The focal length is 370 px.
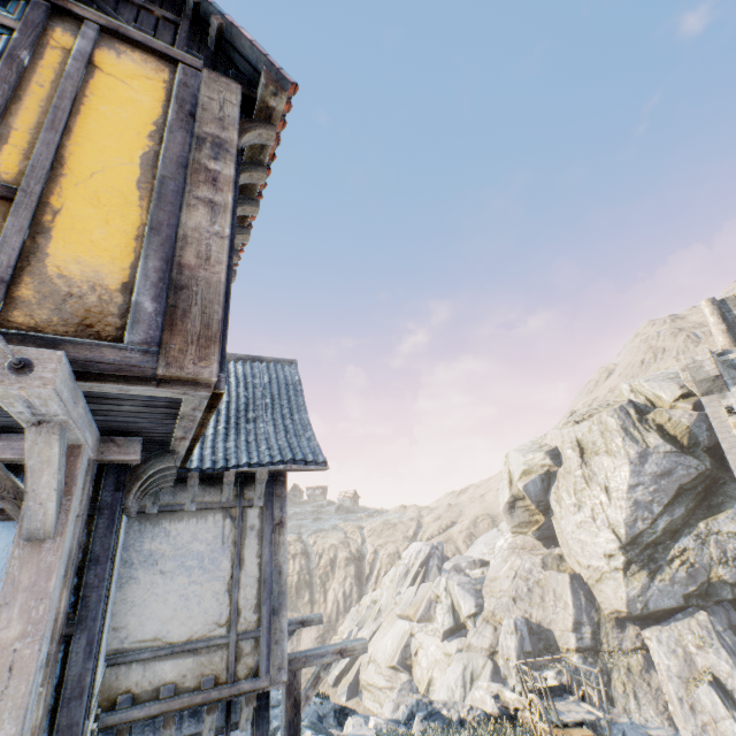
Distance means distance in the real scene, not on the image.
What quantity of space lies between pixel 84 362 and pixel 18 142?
1.57 metres

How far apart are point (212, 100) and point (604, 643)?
3494 centimetres

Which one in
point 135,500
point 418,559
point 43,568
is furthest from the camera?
point 418,559

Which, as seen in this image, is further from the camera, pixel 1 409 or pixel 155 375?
pixel 1 409

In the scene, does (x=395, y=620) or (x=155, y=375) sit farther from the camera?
(x=395, y=620)

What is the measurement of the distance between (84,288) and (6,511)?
7.32ft

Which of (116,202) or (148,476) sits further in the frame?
(148,476)

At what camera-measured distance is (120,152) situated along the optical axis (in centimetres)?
264

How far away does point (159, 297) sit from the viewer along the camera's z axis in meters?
2.34

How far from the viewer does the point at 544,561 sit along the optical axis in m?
31.8

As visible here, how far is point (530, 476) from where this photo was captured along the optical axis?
35125mm

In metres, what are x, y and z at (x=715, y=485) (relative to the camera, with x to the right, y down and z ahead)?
(23.28, 7.89, 24.62)

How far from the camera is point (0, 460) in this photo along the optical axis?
292cm

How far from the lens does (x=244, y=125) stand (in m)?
3.58

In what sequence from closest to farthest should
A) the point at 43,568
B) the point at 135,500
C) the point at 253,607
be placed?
the point at 43,568, the point at 135,500, the point at 253,607

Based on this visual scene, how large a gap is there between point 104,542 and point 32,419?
1.75 m

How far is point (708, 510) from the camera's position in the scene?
957 inches

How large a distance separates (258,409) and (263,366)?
1762mm

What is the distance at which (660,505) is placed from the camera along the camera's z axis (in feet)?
81.9

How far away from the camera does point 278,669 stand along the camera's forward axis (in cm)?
538

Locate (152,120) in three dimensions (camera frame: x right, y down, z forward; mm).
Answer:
(-1685, -1936, 2875)

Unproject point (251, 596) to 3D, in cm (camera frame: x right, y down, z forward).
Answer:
(-176, 345, 555)

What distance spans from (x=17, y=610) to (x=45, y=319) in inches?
68.8
